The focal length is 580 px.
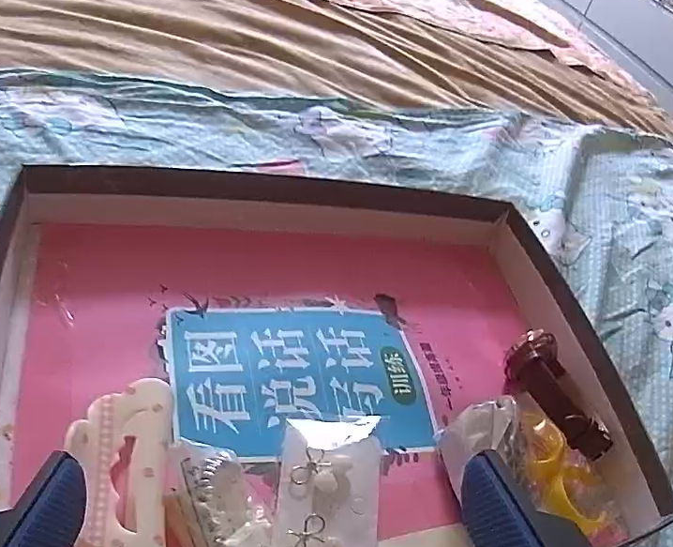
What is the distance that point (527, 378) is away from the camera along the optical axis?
273mm

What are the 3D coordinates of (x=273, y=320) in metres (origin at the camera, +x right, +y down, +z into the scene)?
(-0.031, 0.023, 0.284)

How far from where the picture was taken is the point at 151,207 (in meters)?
0.303

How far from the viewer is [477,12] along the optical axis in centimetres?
84.6

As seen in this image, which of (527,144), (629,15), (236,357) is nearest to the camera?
(236,357)

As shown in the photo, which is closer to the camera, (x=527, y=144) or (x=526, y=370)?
(x=526, y=370)

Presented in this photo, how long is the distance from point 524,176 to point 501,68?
0.263 meters

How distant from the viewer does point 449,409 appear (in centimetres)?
27.5

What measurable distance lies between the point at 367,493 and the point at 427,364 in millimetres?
93

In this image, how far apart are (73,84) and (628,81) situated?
0.906 m

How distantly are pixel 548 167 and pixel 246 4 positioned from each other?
377 millimetres

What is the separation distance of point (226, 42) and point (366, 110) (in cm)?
16.1

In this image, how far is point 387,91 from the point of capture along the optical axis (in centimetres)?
52.4

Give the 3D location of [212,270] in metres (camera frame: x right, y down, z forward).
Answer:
(-0.065, -0.002, 0.299)

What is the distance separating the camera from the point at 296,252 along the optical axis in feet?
1.072

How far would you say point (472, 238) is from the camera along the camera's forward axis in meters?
0.381

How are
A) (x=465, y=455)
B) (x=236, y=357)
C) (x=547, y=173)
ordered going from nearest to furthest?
1. (x=465, y=455)
2. (x=236, y=357)
3. (x=547, y=173)

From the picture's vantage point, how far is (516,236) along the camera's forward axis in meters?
0.365

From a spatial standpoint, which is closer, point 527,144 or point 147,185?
point 147,185

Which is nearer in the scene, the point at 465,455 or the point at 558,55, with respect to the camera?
the point at 465,455

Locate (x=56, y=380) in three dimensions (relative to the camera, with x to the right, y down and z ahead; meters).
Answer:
(-0.119, 0.045, 0.224)

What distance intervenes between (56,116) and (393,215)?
0.240 meters

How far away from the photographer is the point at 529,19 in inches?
35.42
